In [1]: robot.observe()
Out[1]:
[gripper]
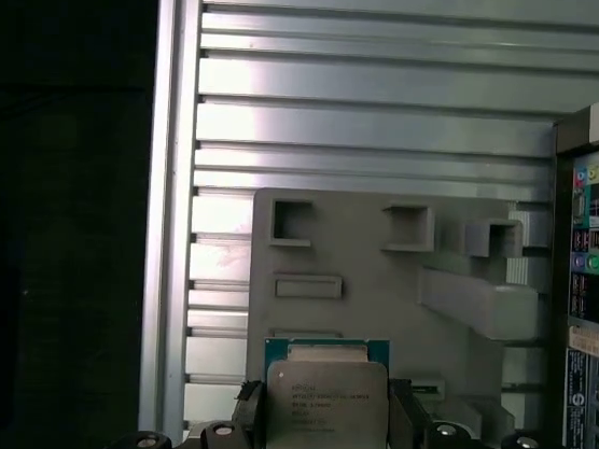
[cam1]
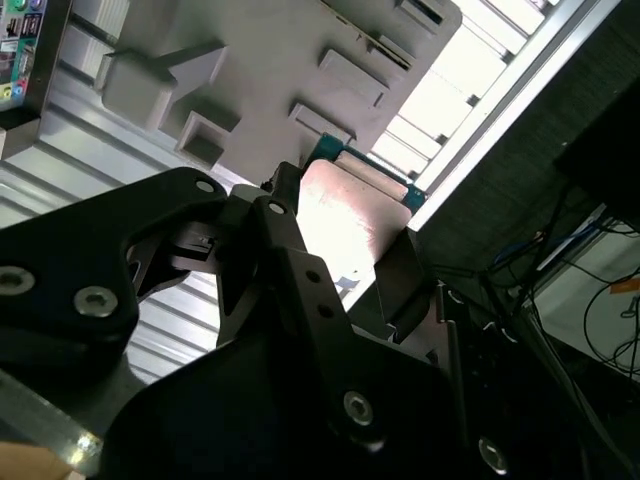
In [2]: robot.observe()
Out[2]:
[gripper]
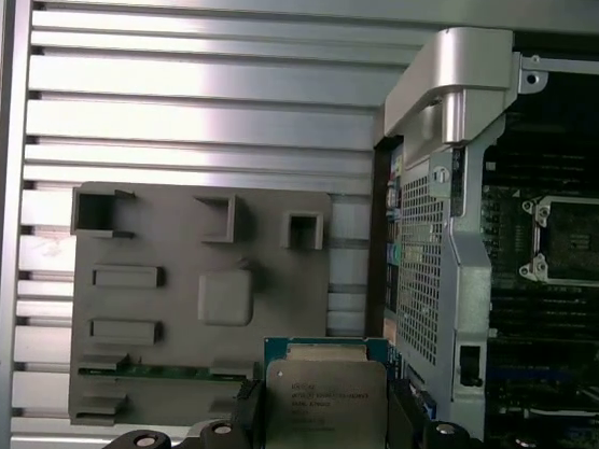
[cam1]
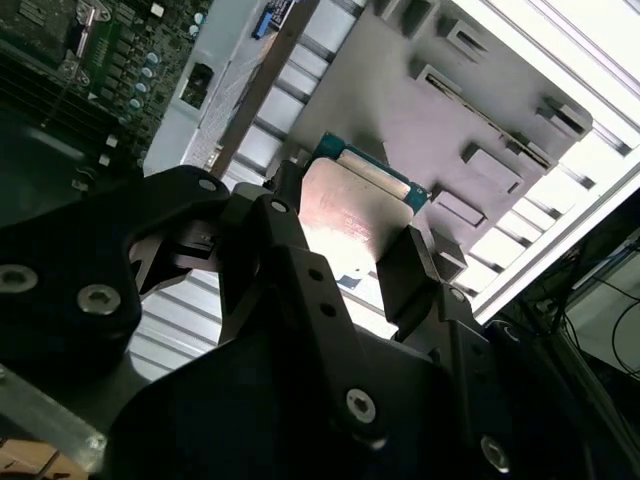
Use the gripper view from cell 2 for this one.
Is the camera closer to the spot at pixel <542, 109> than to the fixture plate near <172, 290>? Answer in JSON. {"answer": true}
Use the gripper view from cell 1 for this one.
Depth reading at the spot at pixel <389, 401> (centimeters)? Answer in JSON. {"answer_cm": 15.0}
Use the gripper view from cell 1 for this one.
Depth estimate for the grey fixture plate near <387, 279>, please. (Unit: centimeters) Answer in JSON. {"answer_cm": 35.9}
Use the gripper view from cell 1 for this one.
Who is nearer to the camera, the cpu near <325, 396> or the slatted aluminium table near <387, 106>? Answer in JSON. {"answer": "cpu"}
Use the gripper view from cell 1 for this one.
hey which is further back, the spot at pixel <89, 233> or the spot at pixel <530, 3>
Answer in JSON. {"answer": "spot at pixel <89, 233>"}
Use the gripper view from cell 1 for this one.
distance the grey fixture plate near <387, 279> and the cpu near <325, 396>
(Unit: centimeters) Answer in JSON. {"answer_cm": 22.0}
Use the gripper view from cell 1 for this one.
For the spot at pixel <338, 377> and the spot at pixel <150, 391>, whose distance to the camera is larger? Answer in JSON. {"answer": "spot at pixel <150, 391>"}
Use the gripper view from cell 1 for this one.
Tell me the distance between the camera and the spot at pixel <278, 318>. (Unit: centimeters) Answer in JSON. {"answer_cm": 35.4}
